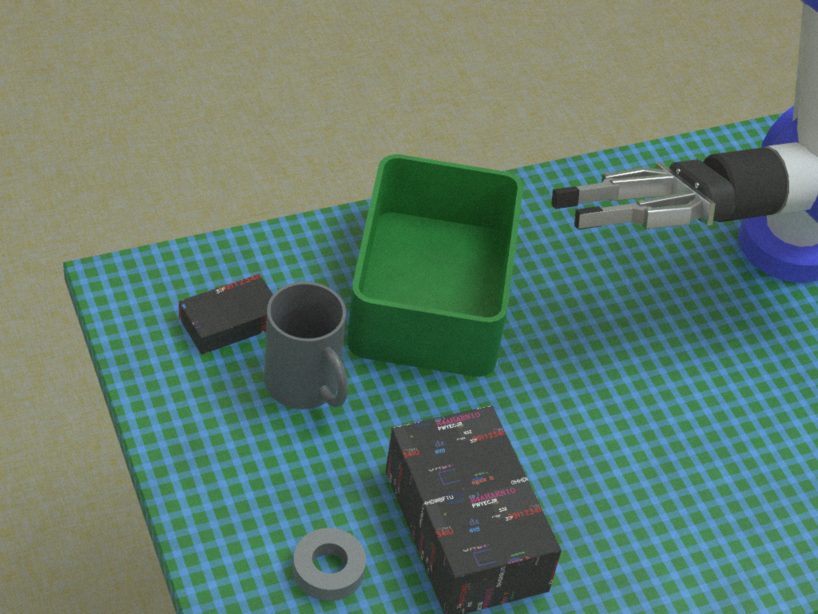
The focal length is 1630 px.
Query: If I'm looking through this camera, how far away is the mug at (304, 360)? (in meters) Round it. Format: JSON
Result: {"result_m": 1.5}
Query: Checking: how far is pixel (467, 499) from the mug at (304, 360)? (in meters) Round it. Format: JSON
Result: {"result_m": 0.2}
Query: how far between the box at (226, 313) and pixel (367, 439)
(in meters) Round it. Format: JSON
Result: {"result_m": 0.2}
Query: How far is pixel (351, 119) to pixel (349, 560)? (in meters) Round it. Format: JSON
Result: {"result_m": 1.5}
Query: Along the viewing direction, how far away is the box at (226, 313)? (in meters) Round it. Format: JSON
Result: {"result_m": 1.6}
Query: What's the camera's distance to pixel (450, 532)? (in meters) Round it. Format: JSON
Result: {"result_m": 1.4}
